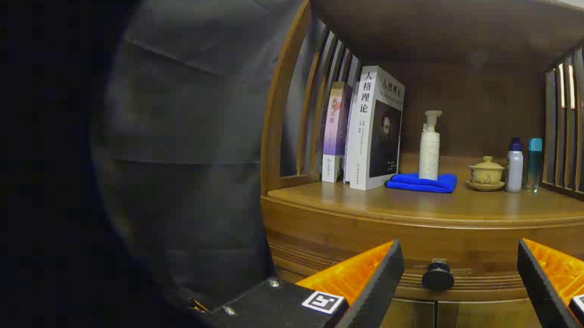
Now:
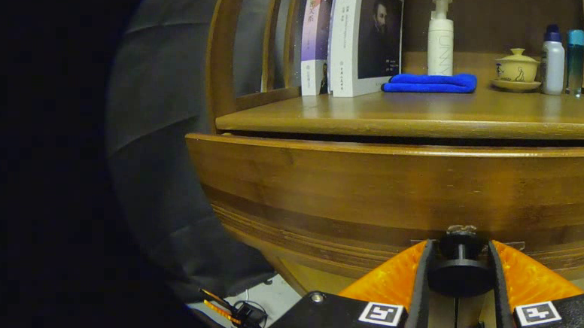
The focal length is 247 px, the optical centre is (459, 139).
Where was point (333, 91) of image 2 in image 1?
[349, 182]
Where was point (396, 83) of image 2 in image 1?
[395, 181]
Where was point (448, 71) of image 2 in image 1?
[434, 174]
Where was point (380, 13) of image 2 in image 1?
[385, 125]
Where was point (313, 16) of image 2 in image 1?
[334, 118]
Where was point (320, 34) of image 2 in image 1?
[339, 135]
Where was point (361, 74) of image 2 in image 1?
[371, 174]
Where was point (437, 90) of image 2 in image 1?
[425, 190]
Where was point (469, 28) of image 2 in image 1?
[452, 135]
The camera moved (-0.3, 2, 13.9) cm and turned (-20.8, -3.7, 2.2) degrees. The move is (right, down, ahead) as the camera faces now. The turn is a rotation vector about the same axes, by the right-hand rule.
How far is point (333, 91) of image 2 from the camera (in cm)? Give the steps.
In image 1: (349, 182)
Lens distortion: too large to triangulate
Depth by eye ≈ 31.3 cm
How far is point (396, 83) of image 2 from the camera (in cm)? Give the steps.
In image 1: (395, 181)
Lens distortion: too large to triangulate
Depth by eye ≈ 35.4 cm
